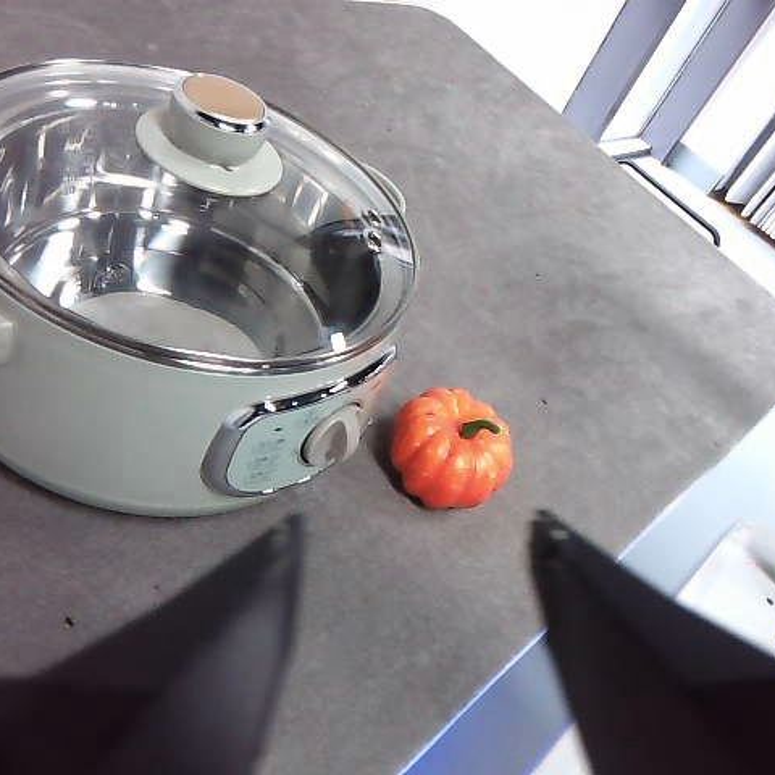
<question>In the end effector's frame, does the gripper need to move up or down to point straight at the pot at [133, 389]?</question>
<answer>down</answer>
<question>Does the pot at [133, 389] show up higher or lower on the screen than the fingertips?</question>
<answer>higher</answer>
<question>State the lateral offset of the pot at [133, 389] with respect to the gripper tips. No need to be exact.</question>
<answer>0.12 meters to the left</answer>
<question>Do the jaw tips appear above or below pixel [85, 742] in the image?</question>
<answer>above</answer>
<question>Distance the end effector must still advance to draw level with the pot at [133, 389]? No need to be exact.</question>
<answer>0.18 meters</answer>
